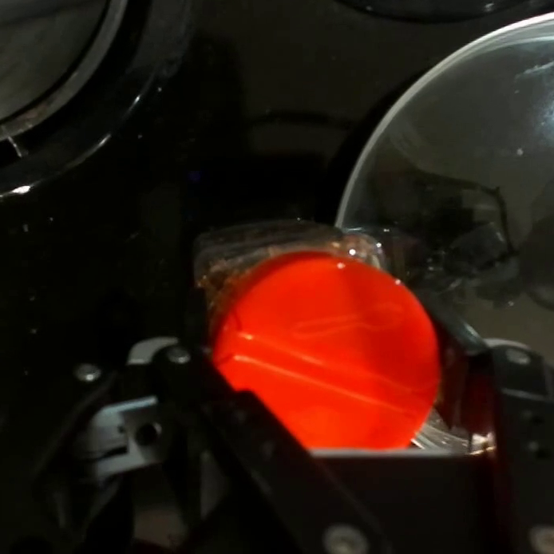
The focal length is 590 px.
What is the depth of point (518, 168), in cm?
25.7
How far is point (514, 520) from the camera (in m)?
0.072
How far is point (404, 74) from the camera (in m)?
0.271
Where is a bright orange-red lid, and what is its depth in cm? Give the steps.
Pixel: (326, 341)
Endpoints: (241, 288), (427, 414)
Apparent size = √((427 - 241)² + (414 - 288)²) = 225 px
Physical size ≈ 5.4 cm
Depth = focal length × physical size / apparent size = 590 × 5.4 / 225 = 14.2 cm
